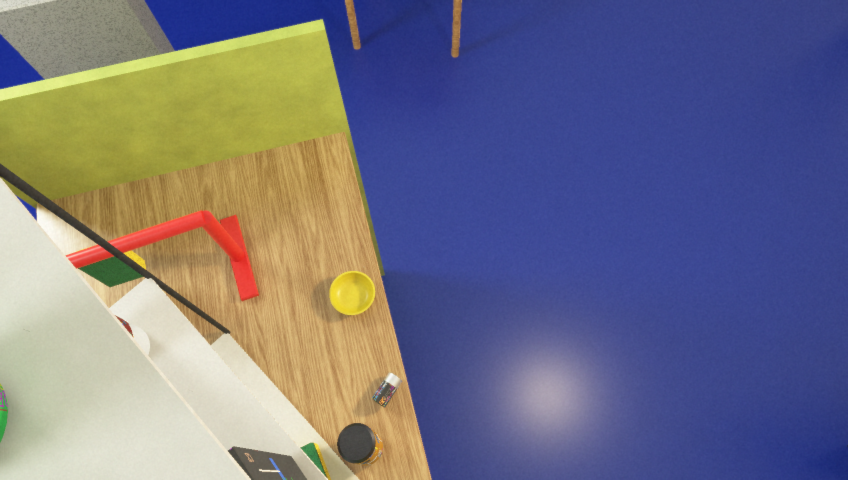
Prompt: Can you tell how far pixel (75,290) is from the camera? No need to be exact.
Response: around 42 centimetres

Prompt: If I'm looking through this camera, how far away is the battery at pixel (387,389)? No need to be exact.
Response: around 96 centimetres

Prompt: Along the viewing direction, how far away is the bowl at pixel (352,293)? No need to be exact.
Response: around 104 centimetres

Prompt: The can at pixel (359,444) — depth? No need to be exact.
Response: around 82 centimetres

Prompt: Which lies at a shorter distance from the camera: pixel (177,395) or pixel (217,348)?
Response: pixel (177,395)

